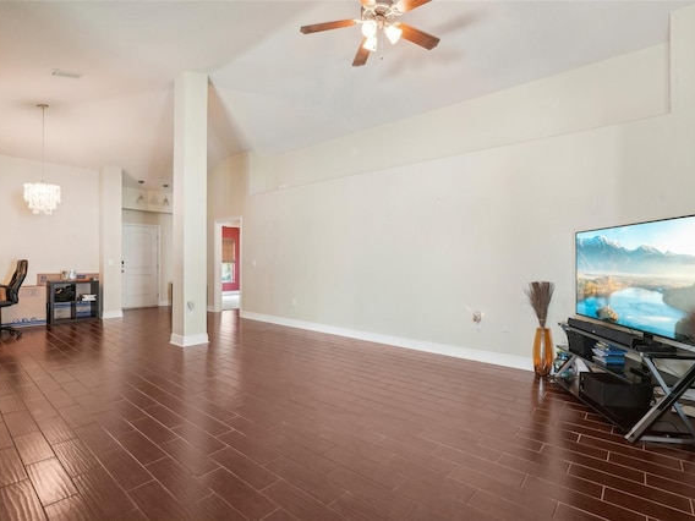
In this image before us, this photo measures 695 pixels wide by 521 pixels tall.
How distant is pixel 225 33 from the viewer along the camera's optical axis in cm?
404

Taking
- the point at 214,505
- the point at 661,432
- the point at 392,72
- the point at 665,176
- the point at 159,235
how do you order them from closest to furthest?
the point at 214,505
the point at 661,432
the point at 665,176
the point at 392,72
the point at 159,235

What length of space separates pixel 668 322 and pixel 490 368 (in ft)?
5.91

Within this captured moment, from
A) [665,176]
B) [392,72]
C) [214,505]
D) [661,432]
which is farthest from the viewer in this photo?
[392,72]

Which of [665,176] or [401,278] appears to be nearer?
[665,176]

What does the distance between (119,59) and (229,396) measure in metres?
4.01

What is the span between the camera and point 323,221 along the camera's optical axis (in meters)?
6.19

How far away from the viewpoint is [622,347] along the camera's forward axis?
9.15 feet

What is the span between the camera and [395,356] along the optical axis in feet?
15.3

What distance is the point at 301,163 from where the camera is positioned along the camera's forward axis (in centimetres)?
669

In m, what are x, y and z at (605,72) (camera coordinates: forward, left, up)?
(3.83, -2.64, 1.93)

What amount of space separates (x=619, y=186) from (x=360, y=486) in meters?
3.66

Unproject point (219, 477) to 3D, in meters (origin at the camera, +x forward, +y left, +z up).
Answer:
(1.95, 0.70, -1.19)

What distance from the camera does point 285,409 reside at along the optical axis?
2908mm

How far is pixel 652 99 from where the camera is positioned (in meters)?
3.59

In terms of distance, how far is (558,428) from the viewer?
2702 mm

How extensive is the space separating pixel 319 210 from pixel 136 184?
5.20m

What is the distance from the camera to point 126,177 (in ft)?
26.4

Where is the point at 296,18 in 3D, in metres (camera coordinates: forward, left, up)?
(4.00, 0.57, 2.69)

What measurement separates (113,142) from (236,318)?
3977 mm

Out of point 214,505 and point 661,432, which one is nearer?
point 214,505

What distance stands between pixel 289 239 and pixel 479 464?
5.18 m

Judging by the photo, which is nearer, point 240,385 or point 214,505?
point 214,505
